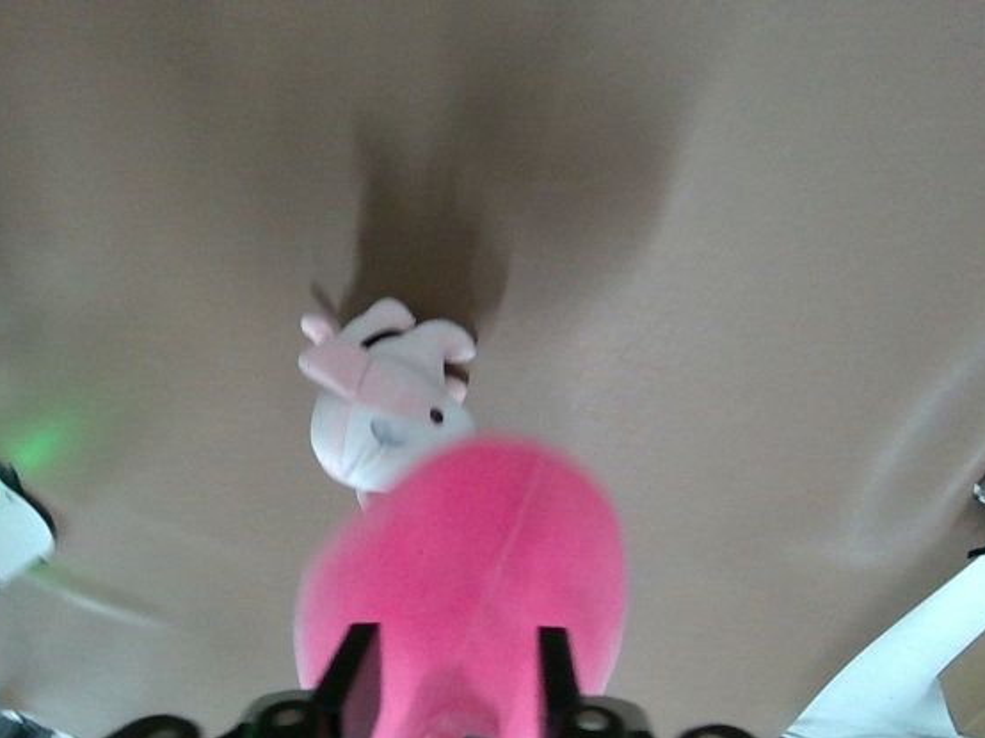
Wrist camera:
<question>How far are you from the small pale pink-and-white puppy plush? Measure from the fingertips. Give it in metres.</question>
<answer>Roughly 0.325 meters</answer>
